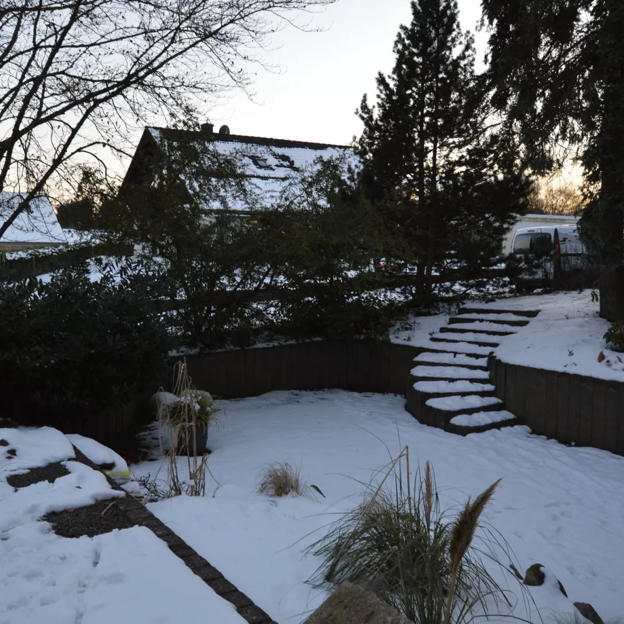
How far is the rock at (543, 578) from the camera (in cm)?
304.3
